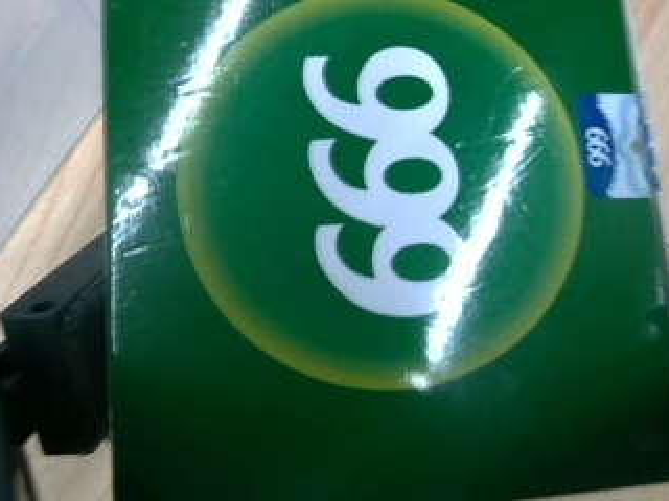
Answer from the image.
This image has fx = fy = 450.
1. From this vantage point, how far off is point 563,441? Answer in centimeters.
6.6
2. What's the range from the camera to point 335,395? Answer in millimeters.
65
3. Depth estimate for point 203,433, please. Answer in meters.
0.064
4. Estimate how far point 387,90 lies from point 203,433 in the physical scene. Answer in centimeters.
5.8
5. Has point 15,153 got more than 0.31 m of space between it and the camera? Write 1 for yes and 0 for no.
0
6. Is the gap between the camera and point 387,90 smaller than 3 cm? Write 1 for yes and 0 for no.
0
